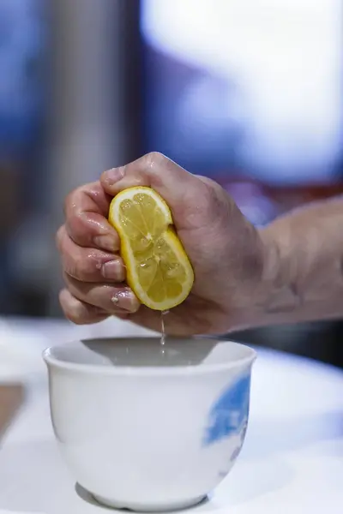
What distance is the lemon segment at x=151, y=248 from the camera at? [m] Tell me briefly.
Looks like 0.619m.
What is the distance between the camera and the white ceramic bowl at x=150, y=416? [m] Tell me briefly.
The camera is 0.517m from the white ceramic bowl at x=150, y=416.
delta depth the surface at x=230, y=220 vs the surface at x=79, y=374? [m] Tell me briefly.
Looks like 0.131m.
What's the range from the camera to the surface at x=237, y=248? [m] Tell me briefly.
0.668m or so.
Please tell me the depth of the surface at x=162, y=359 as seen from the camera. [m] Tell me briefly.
Roughly 0.614m.
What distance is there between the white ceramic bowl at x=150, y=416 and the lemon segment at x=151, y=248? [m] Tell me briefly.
Best guess: 0.130m.
